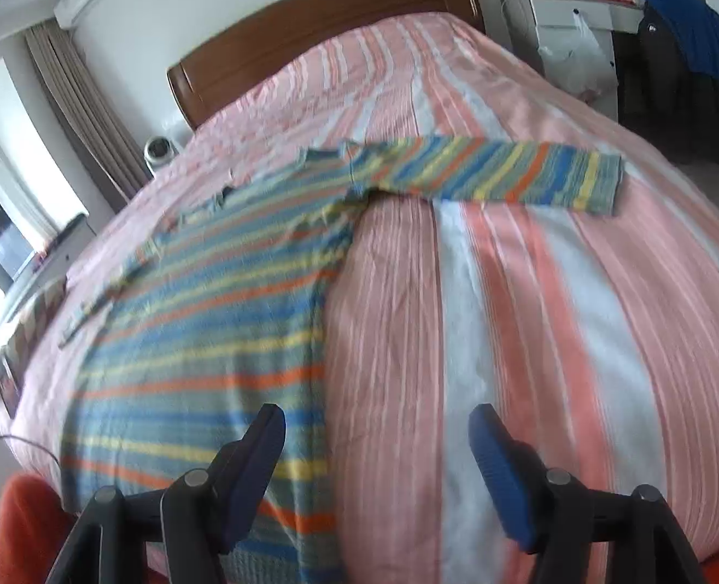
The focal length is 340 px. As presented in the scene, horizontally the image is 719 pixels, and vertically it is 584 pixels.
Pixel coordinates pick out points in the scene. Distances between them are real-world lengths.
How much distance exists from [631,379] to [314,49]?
1.708 m

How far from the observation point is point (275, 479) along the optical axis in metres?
0.158

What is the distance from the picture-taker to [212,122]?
5.306 feet

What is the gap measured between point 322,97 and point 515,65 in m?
0.629

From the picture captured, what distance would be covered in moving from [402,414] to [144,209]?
97.0cm

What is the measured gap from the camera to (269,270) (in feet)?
0.967

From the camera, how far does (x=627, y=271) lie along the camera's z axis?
16.0 cm

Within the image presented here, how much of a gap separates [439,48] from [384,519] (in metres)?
1.419

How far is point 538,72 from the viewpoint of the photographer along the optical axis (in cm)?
110.1

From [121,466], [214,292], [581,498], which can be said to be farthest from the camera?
[214,292]

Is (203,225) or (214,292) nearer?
(214,292)

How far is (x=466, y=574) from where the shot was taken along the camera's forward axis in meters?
0.102

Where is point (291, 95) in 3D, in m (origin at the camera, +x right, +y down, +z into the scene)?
(-0.298, -0.852, 1.255)

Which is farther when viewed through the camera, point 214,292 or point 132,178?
point 132,178

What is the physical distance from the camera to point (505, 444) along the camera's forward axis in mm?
81

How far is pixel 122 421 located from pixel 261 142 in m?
0.703

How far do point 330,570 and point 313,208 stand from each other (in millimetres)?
321

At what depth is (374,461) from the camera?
15.2cm

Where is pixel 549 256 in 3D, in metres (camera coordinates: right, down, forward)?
(0.125, -0.026, 0.196)

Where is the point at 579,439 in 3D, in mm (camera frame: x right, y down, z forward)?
(99, 65, 117)

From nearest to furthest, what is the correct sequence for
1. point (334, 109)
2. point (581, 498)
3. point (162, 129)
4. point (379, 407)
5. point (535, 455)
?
1. point (581, 498)
2. point (535, 455)
3. point (379, 407)
4. point (334, 109)
5. point (162, 129)

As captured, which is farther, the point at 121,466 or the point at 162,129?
the point at 162,129

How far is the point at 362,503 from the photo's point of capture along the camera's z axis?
0.139m
